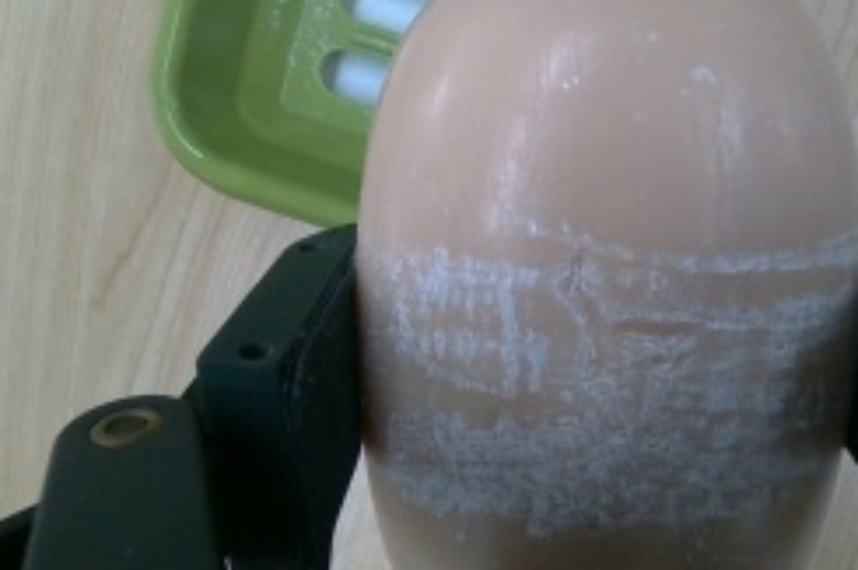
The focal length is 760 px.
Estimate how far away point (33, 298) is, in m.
0.200
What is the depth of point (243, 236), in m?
0.192
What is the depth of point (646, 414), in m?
0.068
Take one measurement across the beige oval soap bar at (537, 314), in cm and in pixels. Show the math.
Actual span ≈ 4.9 cm
Edge pixels: (362, 314), (856, 314)
Span in pixels = 856 - 362 = 494 px
